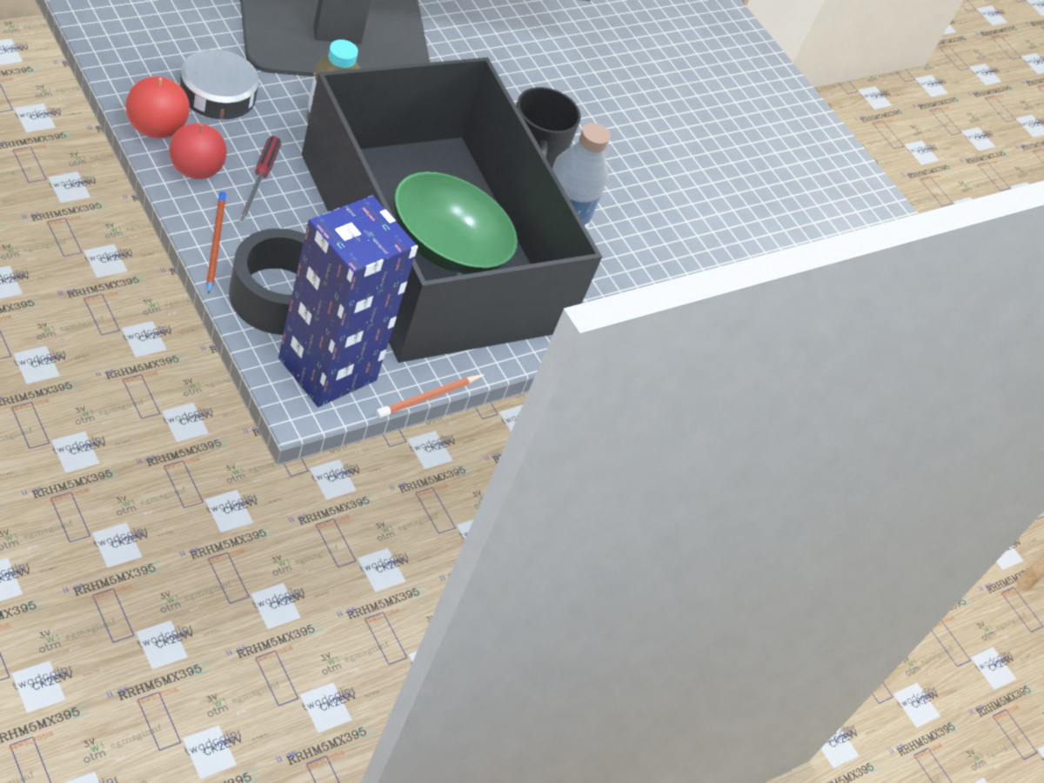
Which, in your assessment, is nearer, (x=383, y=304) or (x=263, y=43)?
(x=383, y=304)

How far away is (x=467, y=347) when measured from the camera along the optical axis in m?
1.597

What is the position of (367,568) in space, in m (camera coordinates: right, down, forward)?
(-0.245, 0.280, 2.449)

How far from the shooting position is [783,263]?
102.2 centimetres

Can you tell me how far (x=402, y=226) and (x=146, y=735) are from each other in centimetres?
97.1

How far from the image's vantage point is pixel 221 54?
1.727 meters

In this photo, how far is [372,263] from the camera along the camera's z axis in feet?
4.485

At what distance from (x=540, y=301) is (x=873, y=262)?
56.4 centimetres

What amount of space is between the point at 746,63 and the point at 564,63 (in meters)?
0.261

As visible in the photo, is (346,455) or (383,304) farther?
(346,455)

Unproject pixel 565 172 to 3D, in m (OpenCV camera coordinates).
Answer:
(0.046, -0.228, 1.611)

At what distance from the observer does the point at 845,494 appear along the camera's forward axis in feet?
4.751

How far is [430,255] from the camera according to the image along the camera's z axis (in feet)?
5.227

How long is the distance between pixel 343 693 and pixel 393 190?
0.906 metres

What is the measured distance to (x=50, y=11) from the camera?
1754 millimetres

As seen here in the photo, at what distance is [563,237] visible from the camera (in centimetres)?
162.0

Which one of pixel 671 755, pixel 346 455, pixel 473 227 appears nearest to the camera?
pixel 473 227
